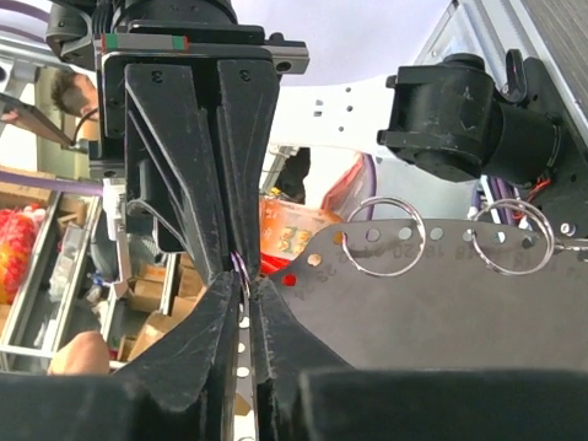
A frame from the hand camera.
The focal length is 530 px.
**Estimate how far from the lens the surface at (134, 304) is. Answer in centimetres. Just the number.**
381.5

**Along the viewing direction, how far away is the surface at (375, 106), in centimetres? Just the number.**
43.9

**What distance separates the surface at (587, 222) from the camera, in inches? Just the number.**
16.3

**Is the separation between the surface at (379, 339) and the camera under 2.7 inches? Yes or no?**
No

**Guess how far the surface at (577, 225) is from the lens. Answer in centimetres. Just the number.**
42.4

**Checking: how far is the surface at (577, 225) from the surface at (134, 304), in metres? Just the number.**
3.715

